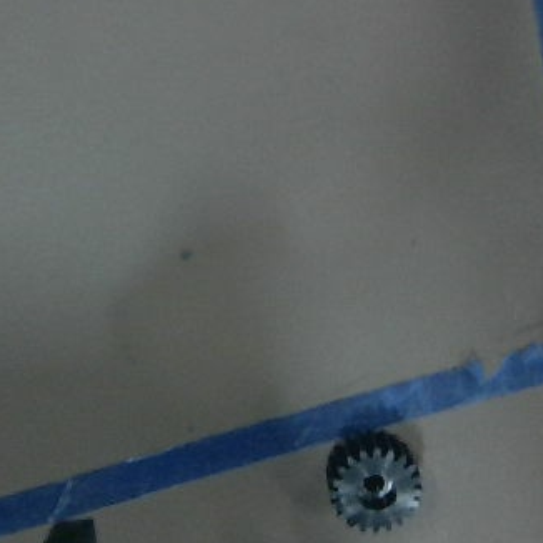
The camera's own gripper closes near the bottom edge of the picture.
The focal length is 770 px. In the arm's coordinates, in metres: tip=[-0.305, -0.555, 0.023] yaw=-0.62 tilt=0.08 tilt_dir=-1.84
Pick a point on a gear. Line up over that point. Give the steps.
Gear: pixel (372, 470)
Where the gripper would land: (315, 467)
Error right in the image ≈ 0.012 m
Error up in the image ≈ 0.004 m
Image right, in the arm's axes = (cos(yaw), sin(yaw)) = (cos(-0.62), sin(-0.62)) = (0.814, -0.581)
Image up, in the arm's axes = (-sin(yaw), cos(yaw)) = (0.581, 0.814)
Move = error right × image right + error up × image up = 0.012 × (0.814, -0.581) + 0.004 × (0.581, 0.814) = (0.012, -0.004) m
Goal = tip + move = (-0.305, -0.555) + (0.012, -0.004) = (-0.293, -0.559) m
Distance to move = √(0.012² + (-0.004)²) = 0.013 m
Lined up before moving (within 0.02 m)? 0.013 < 0.02, so yes
